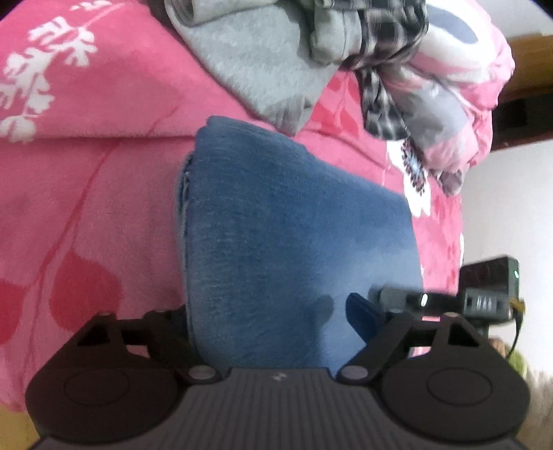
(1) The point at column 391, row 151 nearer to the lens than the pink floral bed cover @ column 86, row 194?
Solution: No
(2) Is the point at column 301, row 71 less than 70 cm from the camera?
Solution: Yes
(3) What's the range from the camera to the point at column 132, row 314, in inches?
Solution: 5.4
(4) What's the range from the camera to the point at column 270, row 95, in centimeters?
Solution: 22.6
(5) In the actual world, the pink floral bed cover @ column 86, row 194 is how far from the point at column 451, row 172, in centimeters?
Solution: 71.0
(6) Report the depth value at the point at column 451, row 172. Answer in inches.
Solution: 21.2
